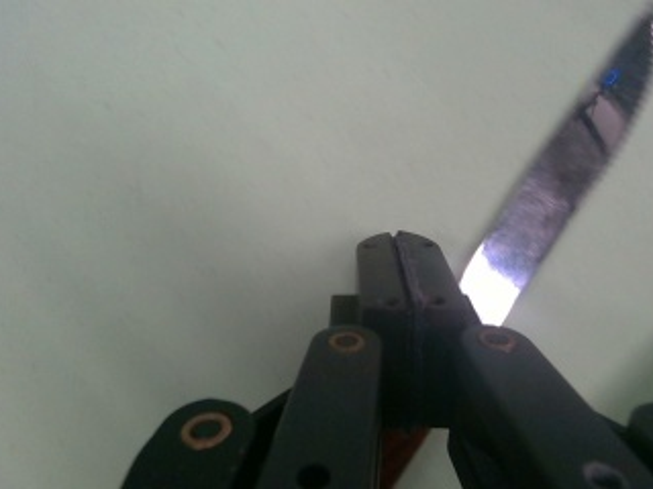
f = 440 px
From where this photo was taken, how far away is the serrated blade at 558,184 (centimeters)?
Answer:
Around 10.9 centimeters.
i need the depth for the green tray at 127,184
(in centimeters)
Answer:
Maybe 12.6 centimeters.
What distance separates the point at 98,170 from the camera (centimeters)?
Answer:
Close to 12.7 centimeters.
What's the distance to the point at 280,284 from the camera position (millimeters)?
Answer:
Around 116 millimeters.
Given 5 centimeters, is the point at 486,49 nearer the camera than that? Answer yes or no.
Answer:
no
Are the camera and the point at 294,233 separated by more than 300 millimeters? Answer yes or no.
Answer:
no
